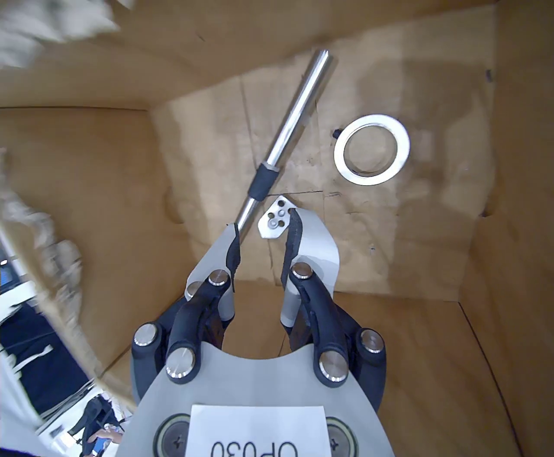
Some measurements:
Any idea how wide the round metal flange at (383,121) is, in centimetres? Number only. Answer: 5.4
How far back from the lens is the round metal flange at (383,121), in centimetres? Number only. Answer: 14.2
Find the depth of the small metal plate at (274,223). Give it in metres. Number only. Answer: 0.205
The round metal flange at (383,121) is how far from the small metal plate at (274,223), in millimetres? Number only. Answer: 124
